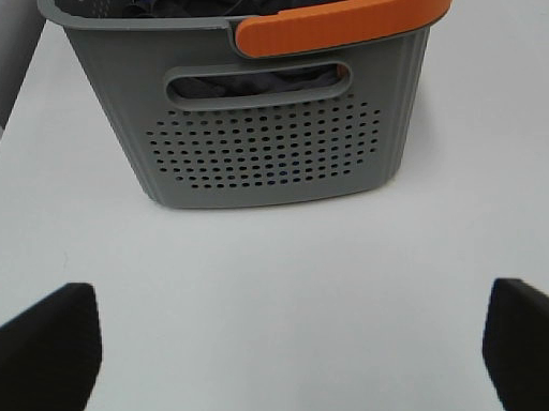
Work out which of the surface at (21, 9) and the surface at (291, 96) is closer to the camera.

the surface at (291, 96)

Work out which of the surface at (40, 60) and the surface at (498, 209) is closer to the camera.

the surface at (498, 209)

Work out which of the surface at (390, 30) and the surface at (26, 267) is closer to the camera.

the surface at (390, 30)

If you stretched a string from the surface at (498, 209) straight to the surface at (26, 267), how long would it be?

38.4 centimetres

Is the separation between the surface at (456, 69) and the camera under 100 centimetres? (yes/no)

yes

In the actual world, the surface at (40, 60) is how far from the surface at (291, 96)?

39.0 centimetres

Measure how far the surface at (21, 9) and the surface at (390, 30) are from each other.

50.6 centimetres

